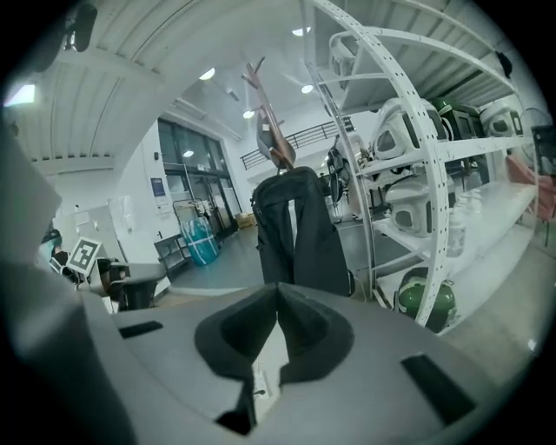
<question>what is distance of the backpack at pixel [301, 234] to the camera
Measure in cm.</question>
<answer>38.6 cm.</answer>
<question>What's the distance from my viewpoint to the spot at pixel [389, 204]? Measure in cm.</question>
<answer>61.2 cm.</answer>
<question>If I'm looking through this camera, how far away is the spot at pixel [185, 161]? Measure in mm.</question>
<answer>3630 mm.</answer>
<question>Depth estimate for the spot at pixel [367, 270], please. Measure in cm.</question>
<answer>88.5 cm.</answer>
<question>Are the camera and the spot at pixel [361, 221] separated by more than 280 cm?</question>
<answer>No.</answer>
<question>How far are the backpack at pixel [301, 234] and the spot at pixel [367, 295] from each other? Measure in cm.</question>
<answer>99.0 cm.</answer>
